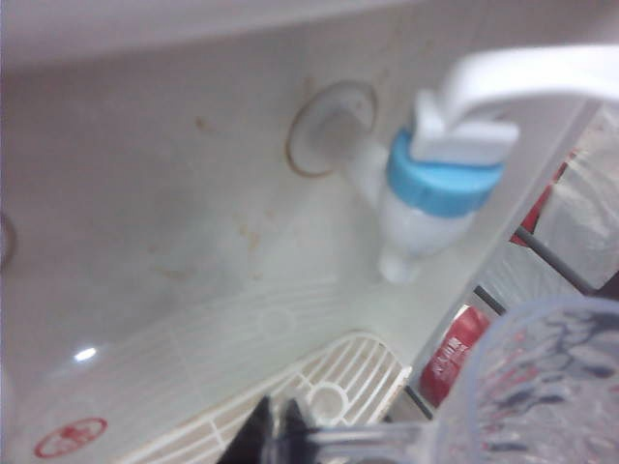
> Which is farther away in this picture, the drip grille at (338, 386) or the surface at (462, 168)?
the drip grille at (338, 386)
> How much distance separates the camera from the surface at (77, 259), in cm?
11.3 cm
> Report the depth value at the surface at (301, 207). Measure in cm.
15.1 cm
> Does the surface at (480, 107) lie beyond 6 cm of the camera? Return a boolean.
true
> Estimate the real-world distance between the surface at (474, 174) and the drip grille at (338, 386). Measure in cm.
20.0 cm
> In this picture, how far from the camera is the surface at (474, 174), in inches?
3.5 in
